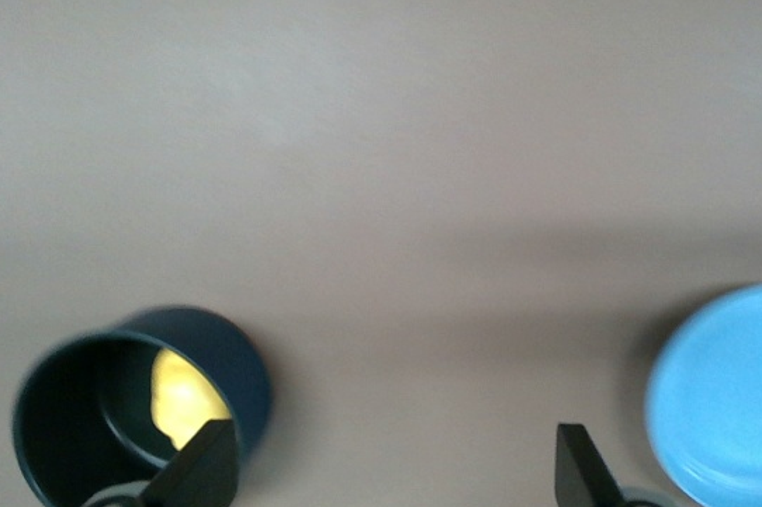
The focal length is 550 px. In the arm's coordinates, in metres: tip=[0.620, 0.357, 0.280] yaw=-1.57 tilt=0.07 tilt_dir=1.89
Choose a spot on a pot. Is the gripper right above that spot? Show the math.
Pot: pixel (234, 360)
Spot straight below the gripper: (444, 260)
Gap right in the image ~ -0.163 m
Gap up in the image ~ -0.071 m
Image right, in the arm's axes = (cos(yaw), sin(yaw)) = (cos(-1.57), sin(-1.57)) = (0.001, -1.000)
Image up, in the arm's axes = (-sin(yaw), cos(yaw)) = (1.000, 0.001)
Move = gap right * image right + gap up * image up = -0.163 * (0.001, -1.000) + (-0.071) * (1.000, 0.001) = (-0.071, 0.163) m
Target = tip + move = (0.620, 0.357) + (-0.071, 0.163) = (0.549, 0.520) m
Length of the move = sqrt((-0.071)**2 + 0.163**2) = 0.178 m
Lined up (within 0.02 m)? 0.178 >= 0.02, so no
